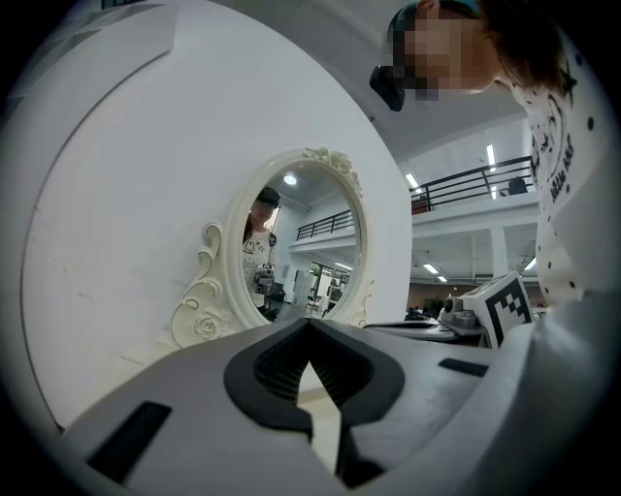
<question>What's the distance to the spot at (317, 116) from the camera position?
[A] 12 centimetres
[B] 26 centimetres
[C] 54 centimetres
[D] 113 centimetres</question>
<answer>C</answer>
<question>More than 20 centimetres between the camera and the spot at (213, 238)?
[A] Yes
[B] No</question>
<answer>A</answer>
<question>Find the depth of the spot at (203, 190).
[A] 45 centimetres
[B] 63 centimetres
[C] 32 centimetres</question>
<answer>C</answer>
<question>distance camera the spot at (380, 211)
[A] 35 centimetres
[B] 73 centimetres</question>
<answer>B</answer>
